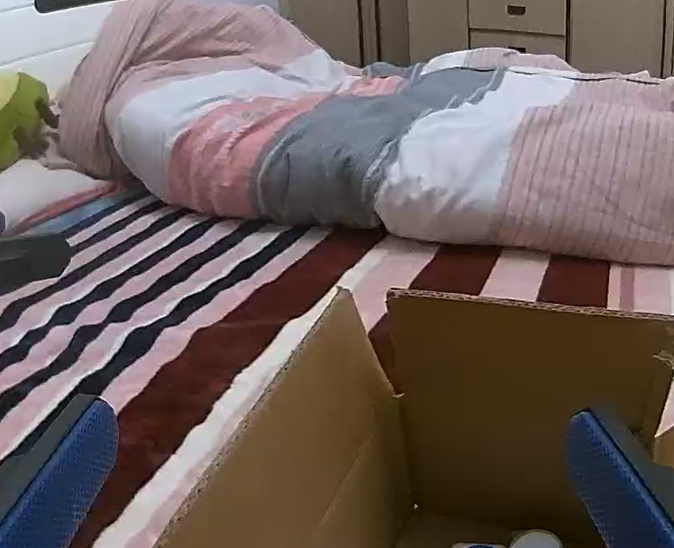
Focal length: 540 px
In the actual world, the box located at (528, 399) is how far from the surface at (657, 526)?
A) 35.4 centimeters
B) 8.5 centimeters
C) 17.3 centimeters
C) 17.3 centimeters
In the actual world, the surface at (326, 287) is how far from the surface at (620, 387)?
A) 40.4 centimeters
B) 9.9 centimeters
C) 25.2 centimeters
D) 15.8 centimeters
A) 40.4 centimeters
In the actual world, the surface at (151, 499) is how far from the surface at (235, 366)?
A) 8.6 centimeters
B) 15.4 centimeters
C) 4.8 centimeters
B) 15.4 centimeters
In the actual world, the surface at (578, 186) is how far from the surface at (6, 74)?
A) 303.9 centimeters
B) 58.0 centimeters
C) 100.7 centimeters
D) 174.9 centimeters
C) 100.7 centimeters
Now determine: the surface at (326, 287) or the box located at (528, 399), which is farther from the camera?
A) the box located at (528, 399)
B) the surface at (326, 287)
B) the surface at (326, 287)
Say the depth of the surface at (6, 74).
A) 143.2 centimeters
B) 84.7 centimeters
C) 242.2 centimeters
B) 84.7 centimeters
